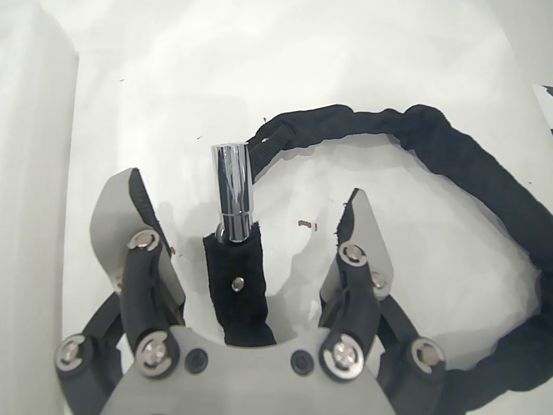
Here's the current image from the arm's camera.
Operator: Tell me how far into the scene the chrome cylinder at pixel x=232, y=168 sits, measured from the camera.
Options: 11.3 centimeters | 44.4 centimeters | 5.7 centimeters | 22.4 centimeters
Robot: 11.3 centimeters
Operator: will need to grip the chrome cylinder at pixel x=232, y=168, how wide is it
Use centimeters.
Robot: 1.6 centimeters.
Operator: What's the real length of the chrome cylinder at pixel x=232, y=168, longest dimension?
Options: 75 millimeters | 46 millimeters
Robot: 46 millimeters
